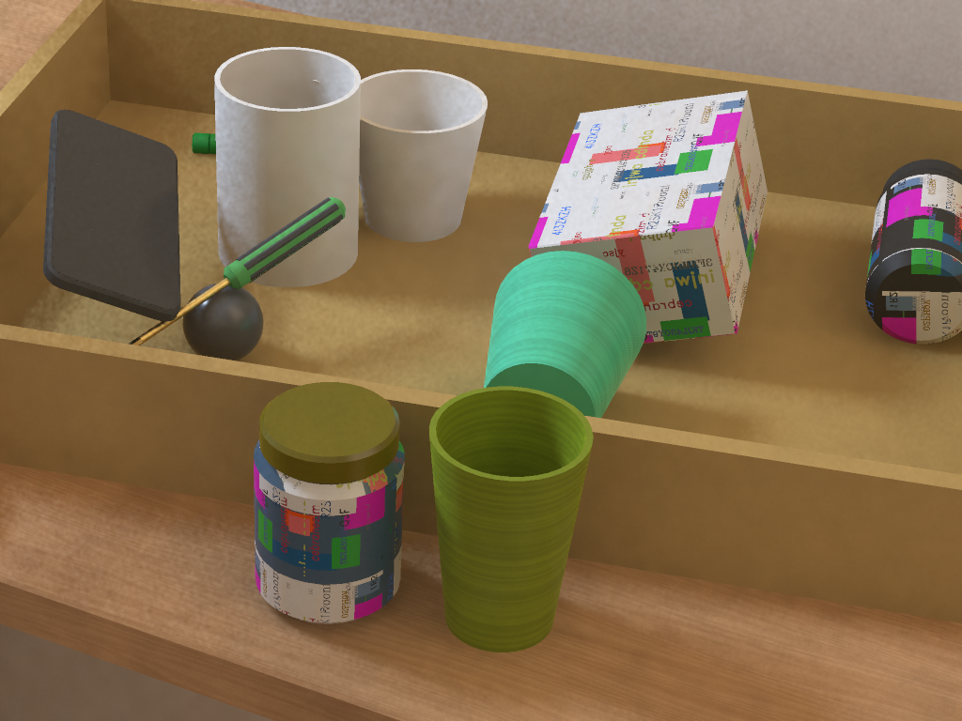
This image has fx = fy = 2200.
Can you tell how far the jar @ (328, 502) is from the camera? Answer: About 3.2 ft from the camera.
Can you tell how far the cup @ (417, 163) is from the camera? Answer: About 4.1 ft from the camera.
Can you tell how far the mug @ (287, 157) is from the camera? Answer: About 3.9 ft from the camera.
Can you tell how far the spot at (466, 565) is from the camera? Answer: About 3.2 ft from the camera.
